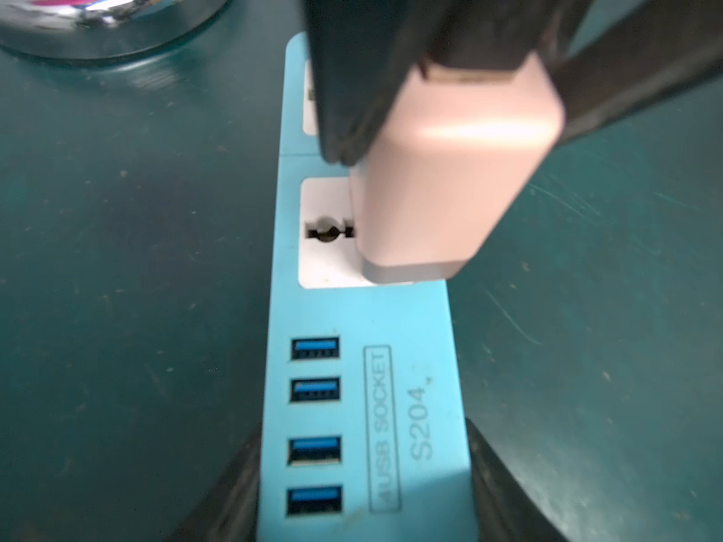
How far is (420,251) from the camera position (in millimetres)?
69

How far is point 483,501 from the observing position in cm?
7.0

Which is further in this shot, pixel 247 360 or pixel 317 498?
pixel 247 360

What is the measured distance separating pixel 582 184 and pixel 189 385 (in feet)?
0.568

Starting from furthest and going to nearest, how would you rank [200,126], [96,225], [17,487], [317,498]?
1. [200,126]
2. [96,225]
3. [17,487]
4. [317,498]

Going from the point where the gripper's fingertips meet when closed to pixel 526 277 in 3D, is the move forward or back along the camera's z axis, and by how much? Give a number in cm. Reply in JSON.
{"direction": "forward", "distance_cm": 2.0}

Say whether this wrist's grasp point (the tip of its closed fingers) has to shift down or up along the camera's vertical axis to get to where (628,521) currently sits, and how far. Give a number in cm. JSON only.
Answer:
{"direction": "down", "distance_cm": 2.3}

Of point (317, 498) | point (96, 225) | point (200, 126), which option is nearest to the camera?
point (317, 498)

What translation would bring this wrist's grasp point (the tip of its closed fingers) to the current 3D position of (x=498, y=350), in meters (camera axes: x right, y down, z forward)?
(0.046, -0.022, 0.010)

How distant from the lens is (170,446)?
9.4 cm

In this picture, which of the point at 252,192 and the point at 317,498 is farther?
the point at 252,192

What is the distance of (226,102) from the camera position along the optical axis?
14.8 centimetres

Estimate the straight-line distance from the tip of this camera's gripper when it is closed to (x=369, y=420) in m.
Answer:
0.028

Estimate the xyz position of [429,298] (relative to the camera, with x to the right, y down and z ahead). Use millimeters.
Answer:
(18, 7, 82)

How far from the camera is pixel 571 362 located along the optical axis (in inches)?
4.18

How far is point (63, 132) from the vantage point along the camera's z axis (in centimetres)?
13.4

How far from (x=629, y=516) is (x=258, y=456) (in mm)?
111

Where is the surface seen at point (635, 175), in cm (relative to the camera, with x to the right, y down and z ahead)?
(12.7, -4.2, 13.6)

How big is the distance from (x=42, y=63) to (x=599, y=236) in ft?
0.883

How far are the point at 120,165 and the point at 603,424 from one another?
20.5 centimetres

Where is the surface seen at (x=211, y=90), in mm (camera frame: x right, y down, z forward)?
(-74, -84, 150)

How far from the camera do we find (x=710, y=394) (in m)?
0.105

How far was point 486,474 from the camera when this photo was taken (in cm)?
7.3

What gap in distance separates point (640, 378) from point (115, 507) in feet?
0.563

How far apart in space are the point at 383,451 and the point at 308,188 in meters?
0.069

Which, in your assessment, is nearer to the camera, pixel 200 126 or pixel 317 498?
pixel 317 498

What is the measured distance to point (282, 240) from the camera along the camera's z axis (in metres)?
0.088
